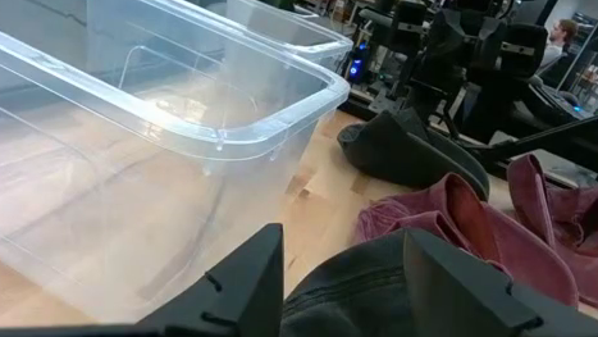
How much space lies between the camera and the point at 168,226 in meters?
0.218

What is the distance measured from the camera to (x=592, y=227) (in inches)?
17.70

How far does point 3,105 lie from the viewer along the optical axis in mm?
218

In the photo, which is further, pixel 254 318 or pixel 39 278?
pixel 39 278

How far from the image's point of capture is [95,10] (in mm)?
456

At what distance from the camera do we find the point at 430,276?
3.44 inches

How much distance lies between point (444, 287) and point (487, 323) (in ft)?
0.049

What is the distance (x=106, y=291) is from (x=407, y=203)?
25.3 centimetres

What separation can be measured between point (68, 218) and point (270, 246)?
7.48 inches

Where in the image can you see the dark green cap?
(334, 329)

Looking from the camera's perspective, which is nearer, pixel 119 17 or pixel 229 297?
pixel 229 297

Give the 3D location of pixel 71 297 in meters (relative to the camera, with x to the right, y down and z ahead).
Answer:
(-0.128, 0.073, 0.234)

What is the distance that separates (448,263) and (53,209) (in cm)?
22.6

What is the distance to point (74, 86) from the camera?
18.6cm

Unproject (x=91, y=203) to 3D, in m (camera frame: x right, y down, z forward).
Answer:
(-0.111, 0.019, 0.224)

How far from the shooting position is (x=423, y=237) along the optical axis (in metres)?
0.096

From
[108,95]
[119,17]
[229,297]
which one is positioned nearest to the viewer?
[229,297]

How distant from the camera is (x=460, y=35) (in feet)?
1.525
